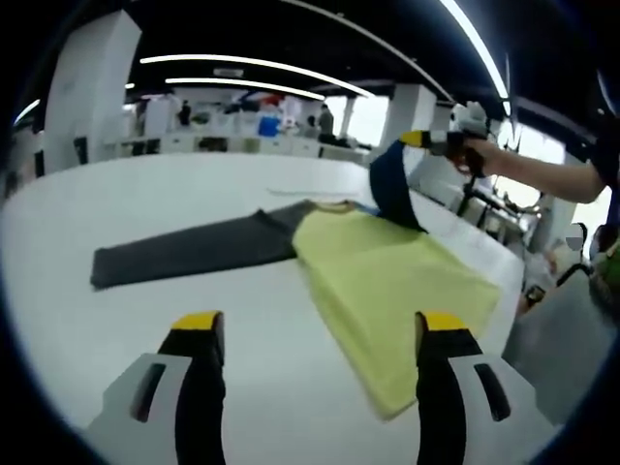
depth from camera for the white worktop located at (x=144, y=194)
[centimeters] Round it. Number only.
37
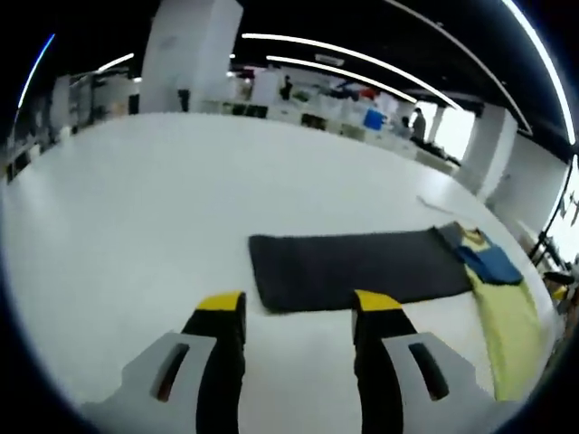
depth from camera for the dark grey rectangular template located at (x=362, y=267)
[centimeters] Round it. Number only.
20
